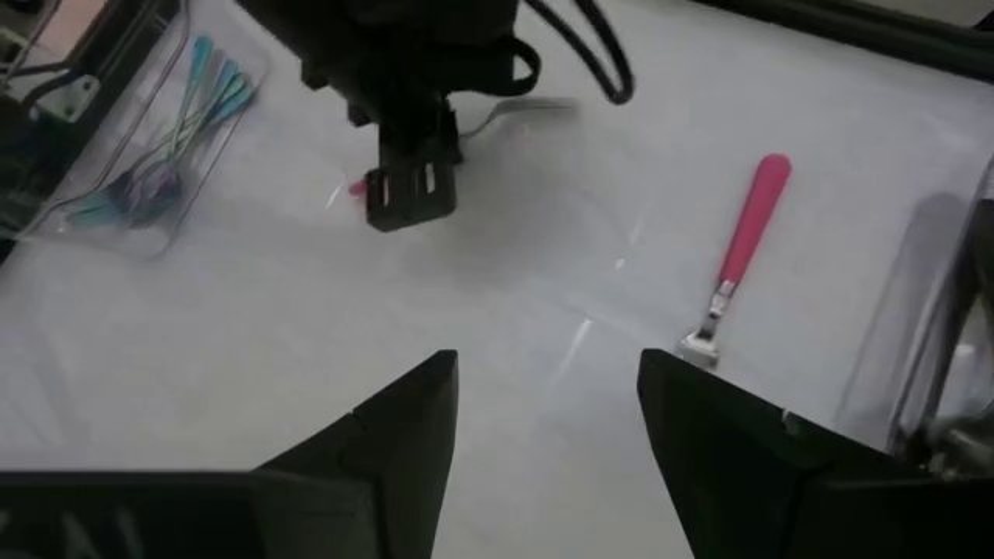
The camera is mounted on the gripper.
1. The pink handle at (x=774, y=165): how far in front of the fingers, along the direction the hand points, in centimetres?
The forward offset of the pink handle at (x=774, y=165) from the gripper's fingertips along the approach axis is 24.0 centimetres.
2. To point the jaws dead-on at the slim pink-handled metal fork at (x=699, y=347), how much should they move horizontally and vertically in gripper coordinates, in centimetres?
Aligning the claw with the slim pink-handled metal fork at (x=699, y=347) in the tool frame takes 11.6 centimetres right and 9.4 centimetres down.
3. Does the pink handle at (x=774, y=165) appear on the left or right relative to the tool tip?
Aligning the TCP with the pink handle at (x=774, y=165) requires a shift to the right.
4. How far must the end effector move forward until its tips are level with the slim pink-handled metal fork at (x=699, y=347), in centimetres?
The axial distance from the jaws to the slim pink-handled metal fork at (x=699, y=347) is 18.6 centimetres.
